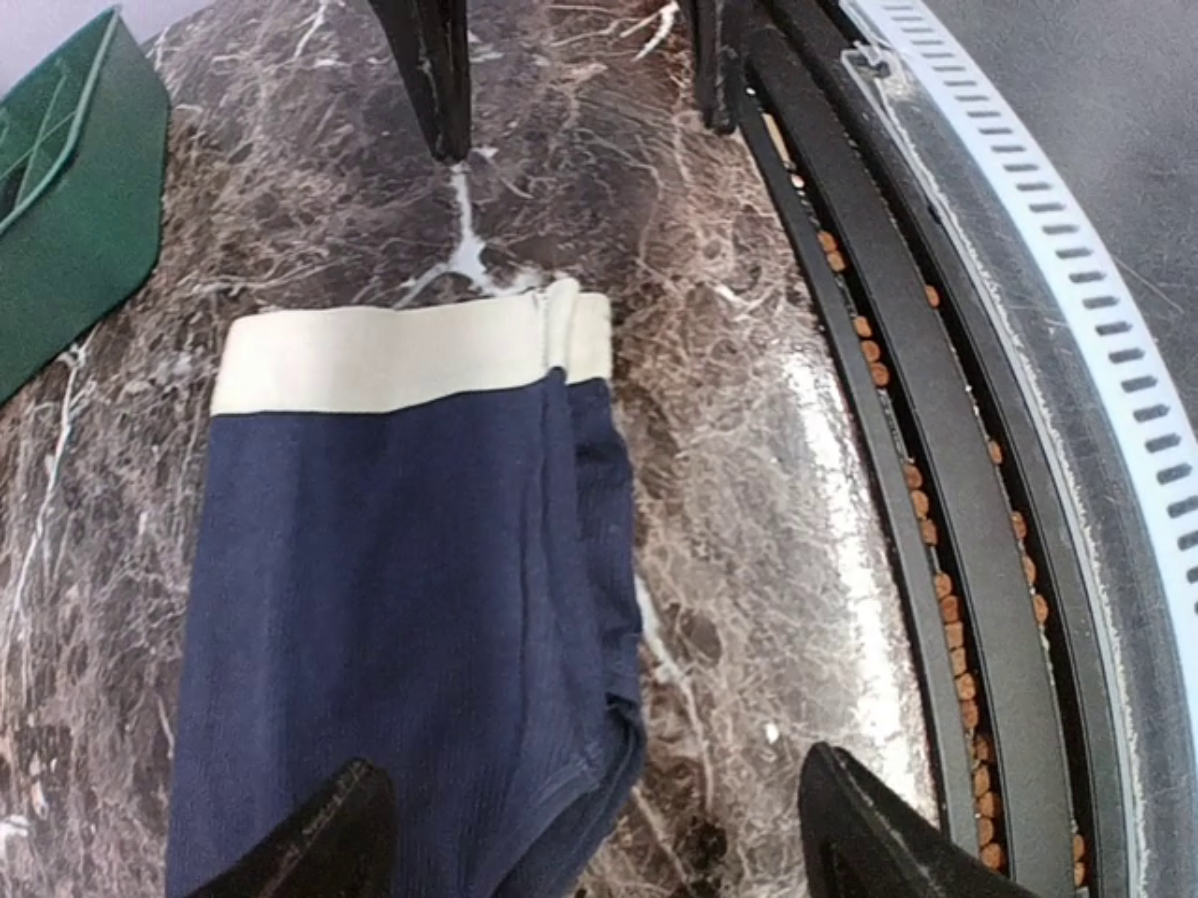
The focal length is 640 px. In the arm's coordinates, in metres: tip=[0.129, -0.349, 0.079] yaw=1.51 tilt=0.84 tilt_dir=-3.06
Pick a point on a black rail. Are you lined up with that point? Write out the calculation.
Black rail: at (974, 562)
Where the gripper would land if lowered vertically: (634, 763)
Gap right in the picture ≈ 0.098 m
Gap up in the picture ≈ 0.045 m
Picture right, in the arm's axes = (cos(yaw), sin(yaw)) = (cos(1.51), sin(1.51)) = (0.061, 0.998)
Picture up, in the arm's axes = (-sin(yaw), cos(yaw)) = (-0.998, 0.061)
Move = gap right · picture right + gap up · picture up = 0.098 · (0.061, 0.998) + 0.045 · (-0.998, 0.061) = (-0.039, 0.101) m
New position = tip + move = (0.129, -0.349) + (-0.039, 0.101) = (0.090, -0.248) m
Distance to move = √((-0.039)² + 0.101²) = 0.108 m
Lined up (within 0.02 m)? 0.108 ≥ 0.02, so no
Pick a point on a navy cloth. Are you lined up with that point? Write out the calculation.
Navy cloth: at (394, 618)
Where the gripper would land if lowered vertically: (634, 763)
Gap right in the picture ≈ -0.064 m
Gap up in the picture ≈ 0.038 m
Picture right, in the arm's axes = (cos(yaw), sin(yaw)) = (cos(1.51), sin(1.51)) = (0.061, 0.998)
Picture up, in the arm's axes = (-sin(yaw), cos(yaw)) = (-0.998, 0.061)
Move = gap right · picture right + gap up · picture up = -0.064 · (0.061, 0.998) + 0.038 · (-0.998, 0.061) = (-0.042, -0.062) m
New position = tip + move = (0.129, -0.349) + (-0.042, -0.062) = (0.087, -0.411) m
Distance to move = √((-0.042)² + (-0.062)²) = 0.075 m
Lined up (within 0.02 m)? 0.075 ≥ 0.02, so no
